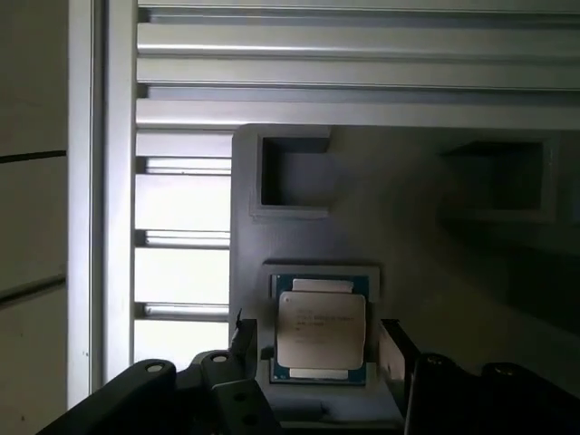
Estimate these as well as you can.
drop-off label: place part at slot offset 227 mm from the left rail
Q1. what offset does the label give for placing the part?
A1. 227 mm

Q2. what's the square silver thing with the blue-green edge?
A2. a cpu

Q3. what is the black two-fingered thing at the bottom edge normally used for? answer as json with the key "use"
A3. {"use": "gripping and picking up objects"}

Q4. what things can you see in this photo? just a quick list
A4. cpu, grey tray, slotted metal surface, black gripper

Q5. Distance from the cpu @ column 321, row 330 to the point at column 526, row 166 (inches)? Leave out the unit.
A5. 4.7

